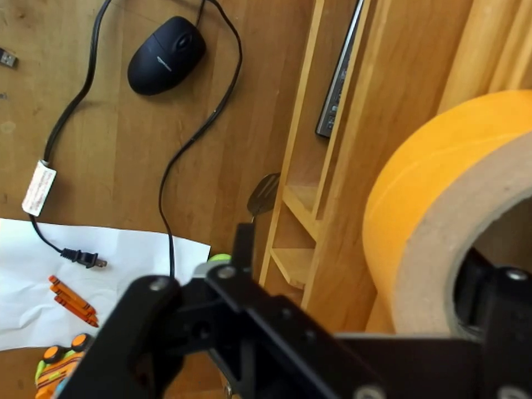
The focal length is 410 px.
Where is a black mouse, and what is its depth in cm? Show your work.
Location: (167, 57)
Endpoints: (134, 90), (196, 28)
Size in the image = √((196 − 134)² + (90 − 28)²) = 88 px
Actual size ≈ 10.8 cm
Depth = focal length × actual size ÷ size in the image = 410 × 10.8 ÷ 88 = 50.3 cm
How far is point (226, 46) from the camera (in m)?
0.525
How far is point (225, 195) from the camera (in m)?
0.611
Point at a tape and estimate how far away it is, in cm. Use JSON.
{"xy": [495, 183], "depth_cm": 11.5}
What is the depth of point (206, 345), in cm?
11.8
